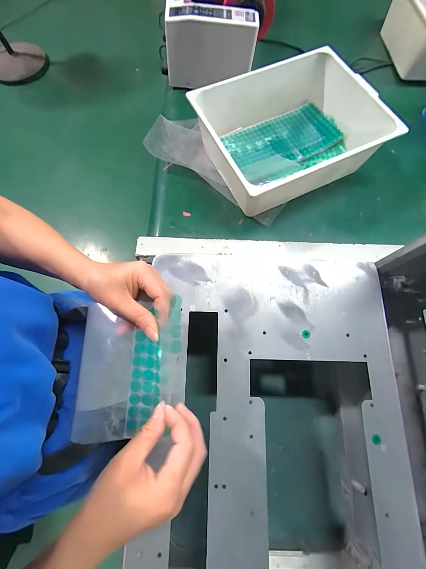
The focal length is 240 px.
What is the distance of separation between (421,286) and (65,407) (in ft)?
1.990

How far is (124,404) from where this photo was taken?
0.817ft

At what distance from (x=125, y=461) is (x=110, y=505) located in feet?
0.087

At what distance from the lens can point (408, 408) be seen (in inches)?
17.57

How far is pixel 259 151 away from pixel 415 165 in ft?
1.349

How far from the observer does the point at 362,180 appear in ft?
1.871

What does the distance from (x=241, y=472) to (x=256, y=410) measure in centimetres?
7.3

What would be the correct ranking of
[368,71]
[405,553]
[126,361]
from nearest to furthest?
1. [126,361]
2. [405,553]
3. [368,71]

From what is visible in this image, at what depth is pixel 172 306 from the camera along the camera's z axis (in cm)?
25.6

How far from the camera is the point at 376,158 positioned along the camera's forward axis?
594 mm

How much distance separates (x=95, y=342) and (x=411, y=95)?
109.6 cm

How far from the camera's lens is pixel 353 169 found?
0.575 m

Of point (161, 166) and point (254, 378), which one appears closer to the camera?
point (254, 378)

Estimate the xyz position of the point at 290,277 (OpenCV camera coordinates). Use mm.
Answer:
(117, -10, 365)

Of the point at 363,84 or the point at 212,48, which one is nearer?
the point at 363,84

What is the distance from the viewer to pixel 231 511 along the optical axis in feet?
0.938

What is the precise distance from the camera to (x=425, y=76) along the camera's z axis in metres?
0.693

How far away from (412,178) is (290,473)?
724mm

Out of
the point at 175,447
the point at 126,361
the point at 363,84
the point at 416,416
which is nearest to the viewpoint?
the point at 175,447

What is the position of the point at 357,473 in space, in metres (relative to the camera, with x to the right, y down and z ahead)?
(0.235, 0.308, 0.391)

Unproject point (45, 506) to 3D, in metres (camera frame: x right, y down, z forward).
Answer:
(-0.211, 0.279, 0.302)

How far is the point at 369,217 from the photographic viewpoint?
54.3 cm

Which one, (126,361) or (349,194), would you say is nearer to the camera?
(126,361)
